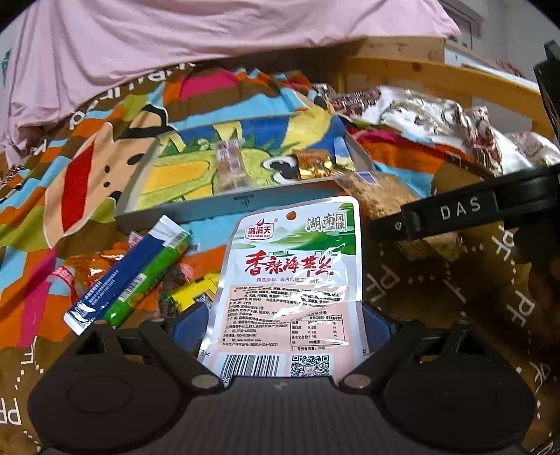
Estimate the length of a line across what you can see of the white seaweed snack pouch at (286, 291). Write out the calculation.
Physical span: about 8.8 cm
Edge pixels: (216, 295), (361, 287)
Span in the image = sqrt((361 - 216)^2 + (295 - 287)^2) = 145 px
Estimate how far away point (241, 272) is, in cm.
16.7
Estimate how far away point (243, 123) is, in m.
0.473
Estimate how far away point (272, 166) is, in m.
0.395
